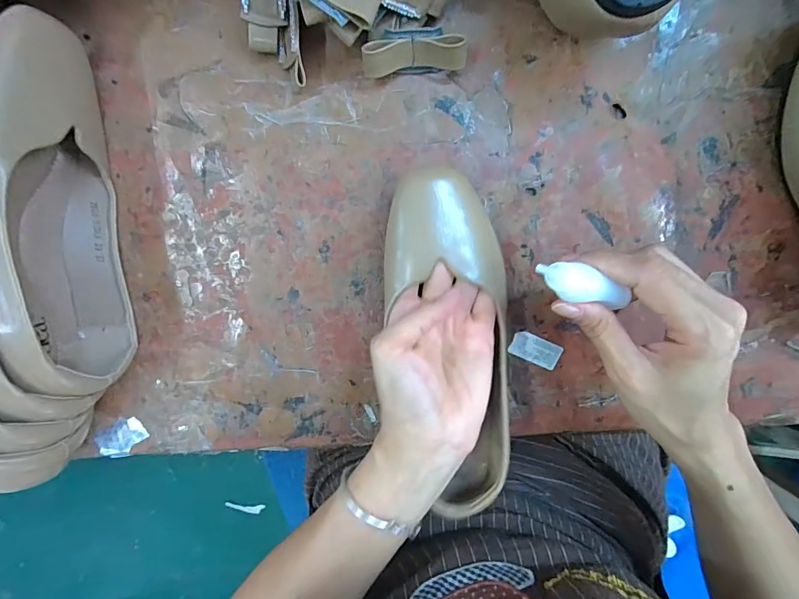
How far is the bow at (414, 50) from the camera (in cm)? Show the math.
Opposite edges: (361, 57), (466, 46)
Actual span: about 6.9 cm
Apparent span = sqrt((466 - 361)^2 + (57 - 46)^2) = 106 px
Focal length: about 400 px
Depth = focal length * actual span / apparent span = 400 * 6.9 / 106 = 26.0 cm
